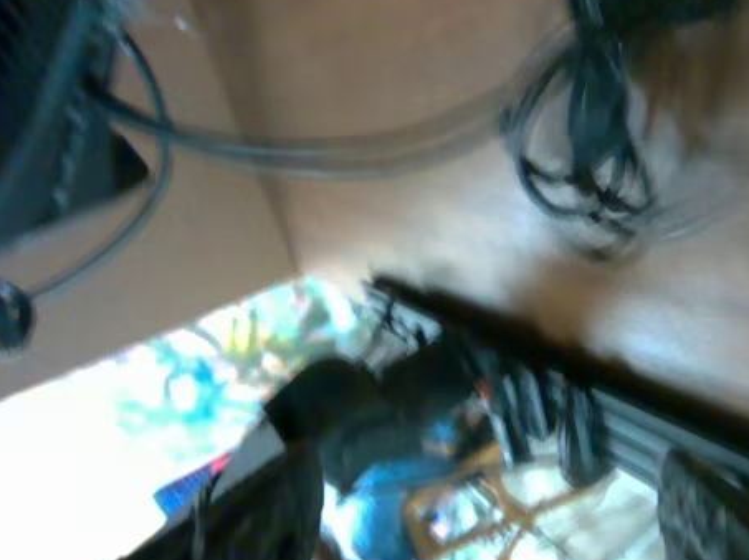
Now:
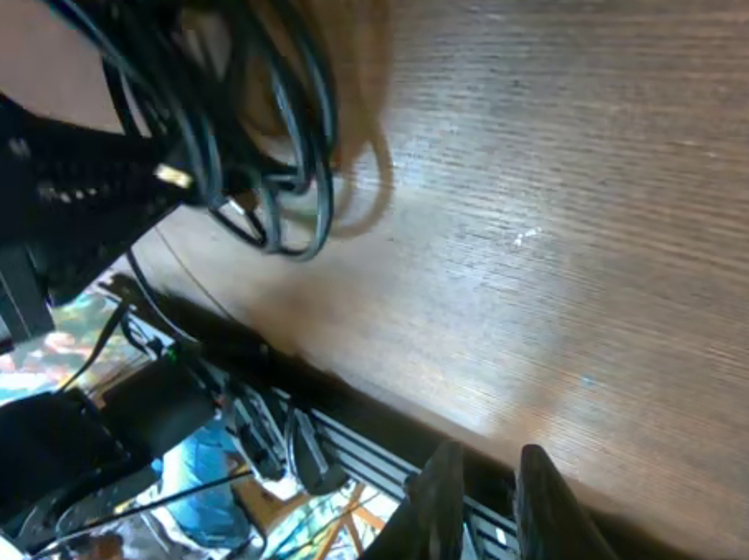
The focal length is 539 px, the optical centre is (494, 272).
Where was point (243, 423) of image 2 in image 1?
[507, 404]
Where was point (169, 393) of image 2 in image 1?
[440, 371]
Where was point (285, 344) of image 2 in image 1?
[561, 331]
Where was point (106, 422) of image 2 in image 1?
[391, 388]
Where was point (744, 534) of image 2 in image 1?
out of view
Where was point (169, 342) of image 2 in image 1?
[434, 328]
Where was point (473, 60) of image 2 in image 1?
out of view
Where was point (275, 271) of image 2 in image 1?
[576, 245]
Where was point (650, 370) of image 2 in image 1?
out of view
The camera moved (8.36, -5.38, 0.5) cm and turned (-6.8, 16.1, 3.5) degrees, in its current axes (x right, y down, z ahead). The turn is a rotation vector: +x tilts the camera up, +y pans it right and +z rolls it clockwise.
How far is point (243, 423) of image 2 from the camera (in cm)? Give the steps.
Match in image 1: (507, 404)
Lens distortion: small
Without the rotation = (507, 404) rotated by (6.8, -16.1, -3.5) degrees = (360, 344)
Parallax in x = 360 - 243 = 117 px
Pixels from centre = 360 - 494 = -134 px
Depth = (focal length * move right - pixels from centre * move ahead) / parallax = (539 * 8.36 - (-134) * 0.5) / 117 = (4506.04 - (-67)) / 117 = 4573.04 / 117 = 39.1 cm
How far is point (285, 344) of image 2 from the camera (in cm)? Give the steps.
Match in image 1: (561, 331)
Lens distortion: small
Without the rotation = (561, 331) rotated by (6.8, -16.1, -3.5) degrees = (410, 267)
Parallax in x = 410 - 285 = 125 px
Pixels from centre = 410 - 494 = -84 px
Depth = (focal length * move right - pixels from centre * move ahead) / parallax = (539 * 8.36 - (-84) * 0.5) / 125 = (4506.04 - (-42)) / 125 = 4548.04 / 125 = 36.4 cm
